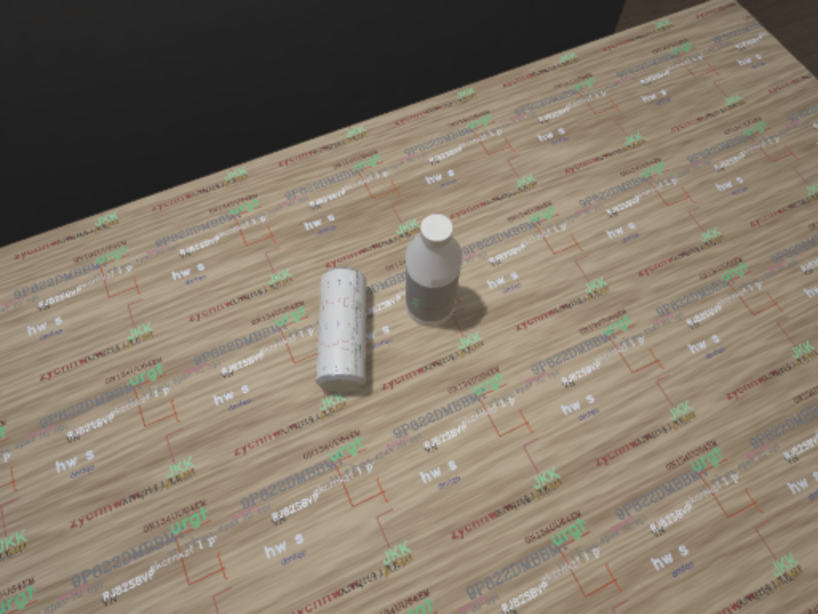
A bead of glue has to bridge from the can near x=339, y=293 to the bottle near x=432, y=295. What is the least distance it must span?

0.046 meters

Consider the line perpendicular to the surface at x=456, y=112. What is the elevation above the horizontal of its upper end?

90 deg

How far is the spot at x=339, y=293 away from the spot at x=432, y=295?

0.107 meters

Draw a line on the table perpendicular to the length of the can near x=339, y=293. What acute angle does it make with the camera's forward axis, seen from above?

89 deg

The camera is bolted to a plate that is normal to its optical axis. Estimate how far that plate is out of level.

26 deg

